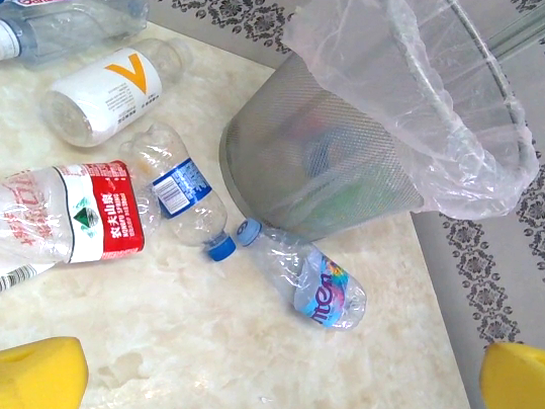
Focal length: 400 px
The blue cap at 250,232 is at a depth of forty-five centimetres.
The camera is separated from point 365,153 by thirty-seven centimetres.
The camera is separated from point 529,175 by thirty-eight centimetres.
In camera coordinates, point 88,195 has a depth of thirty-three centimetres.
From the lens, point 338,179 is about forty-one centimetres away.
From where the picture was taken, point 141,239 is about thirty-six centimetres away.
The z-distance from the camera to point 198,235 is forty-three centimetres.
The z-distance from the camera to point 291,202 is forty-six centimetres.
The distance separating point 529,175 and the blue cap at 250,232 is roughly twenty-nine centimetres.
